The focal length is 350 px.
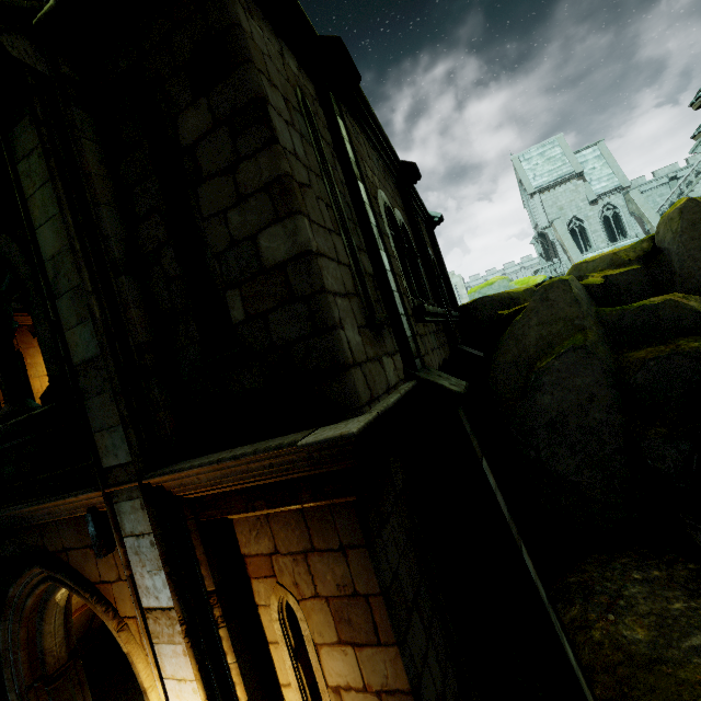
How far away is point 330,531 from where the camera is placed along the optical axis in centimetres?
286

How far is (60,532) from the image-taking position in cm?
379

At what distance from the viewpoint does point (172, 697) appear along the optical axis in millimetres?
3084

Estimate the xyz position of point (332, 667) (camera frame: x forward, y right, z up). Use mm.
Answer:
(2957, -152, -2675)

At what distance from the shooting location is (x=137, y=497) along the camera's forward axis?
3.04m

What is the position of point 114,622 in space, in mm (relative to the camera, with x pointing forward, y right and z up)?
(3480, -2344, -2703)

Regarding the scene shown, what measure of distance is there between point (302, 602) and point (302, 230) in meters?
3.11

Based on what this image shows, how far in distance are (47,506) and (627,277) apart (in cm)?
1336

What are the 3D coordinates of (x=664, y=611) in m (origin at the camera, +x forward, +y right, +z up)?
(5.58, 5.00, -4.16)

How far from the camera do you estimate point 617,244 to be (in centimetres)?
3700

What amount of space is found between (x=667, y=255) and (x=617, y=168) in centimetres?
3708

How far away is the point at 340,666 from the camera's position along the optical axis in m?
2.93

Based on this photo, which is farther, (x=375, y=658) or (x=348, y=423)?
(x=375, y=658)

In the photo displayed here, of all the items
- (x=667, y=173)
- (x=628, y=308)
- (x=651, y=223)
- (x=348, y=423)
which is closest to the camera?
(x=348, y=423)

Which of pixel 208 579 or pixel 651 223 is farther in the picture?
pixel 651 223

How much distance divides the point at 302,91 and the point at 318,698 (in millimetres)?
5954

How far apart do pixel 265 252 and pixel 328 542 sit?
2410 millimetres

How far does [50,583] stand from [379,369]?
4.49 metres

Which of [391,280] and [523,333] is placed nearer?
[391,280]

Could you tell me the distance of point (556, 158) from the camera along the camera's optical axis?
1542 inches

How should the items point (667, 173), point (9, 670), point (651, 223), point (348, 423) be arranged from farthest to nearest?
point (667, 173) > point (651, 223) > point (9, 670) > point (348, 423)

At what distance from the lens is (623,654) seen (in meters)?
5.23

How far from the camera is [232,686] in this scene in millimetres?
3006
